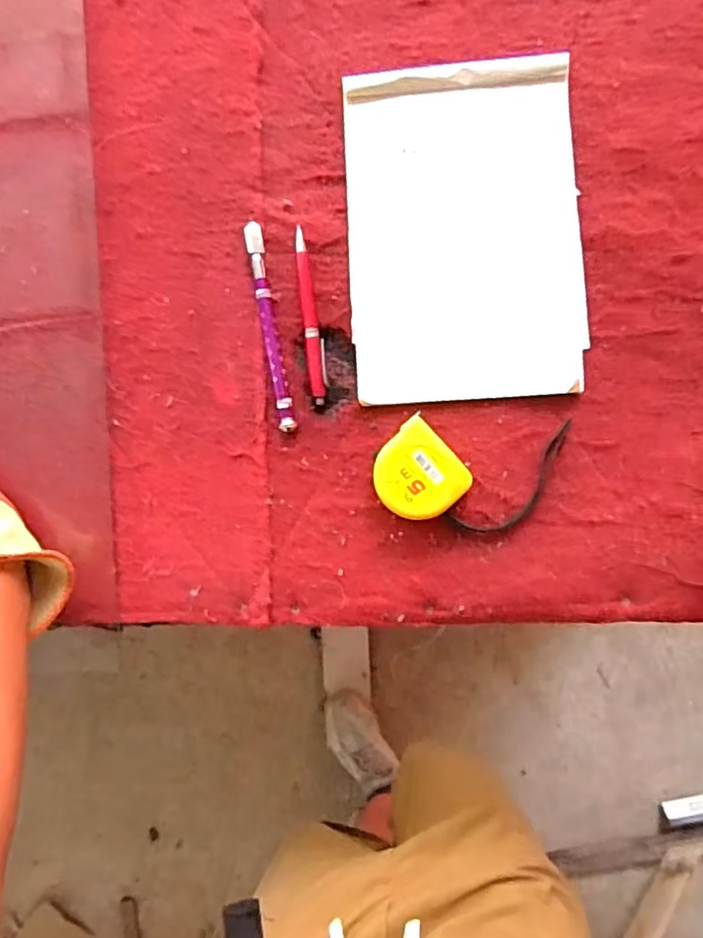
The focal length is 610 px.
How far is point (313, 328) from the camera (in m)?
0.49
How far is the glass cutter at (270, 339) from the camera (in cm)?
49.4
